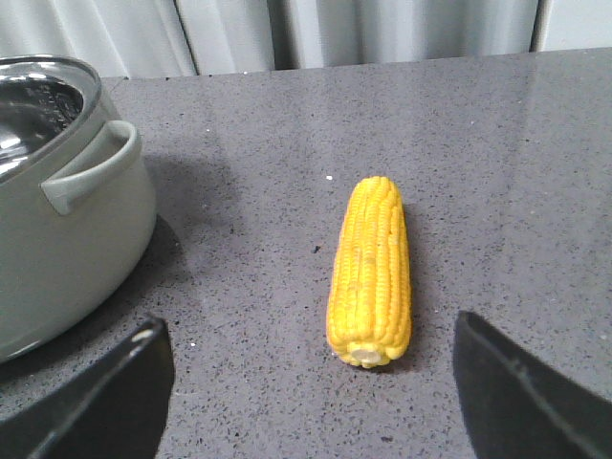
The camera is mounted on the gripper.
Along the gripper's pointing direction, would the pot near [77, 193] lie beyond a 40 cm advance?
no
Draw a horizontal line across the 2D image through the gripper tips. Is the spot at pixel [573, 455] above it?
No.
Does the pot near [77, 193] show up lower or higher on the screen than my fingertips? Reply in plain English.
The pot near [77, 193] is higher in the image.
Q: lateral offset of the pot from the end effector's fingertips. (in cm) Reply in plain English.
From here, 13.6 cm to the left.
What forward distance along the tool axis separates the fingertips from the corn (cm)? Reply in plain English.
Approximately 13.8 cm.
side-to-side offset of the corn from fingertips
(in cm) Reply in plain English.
Close to 3.5 cm to the right.
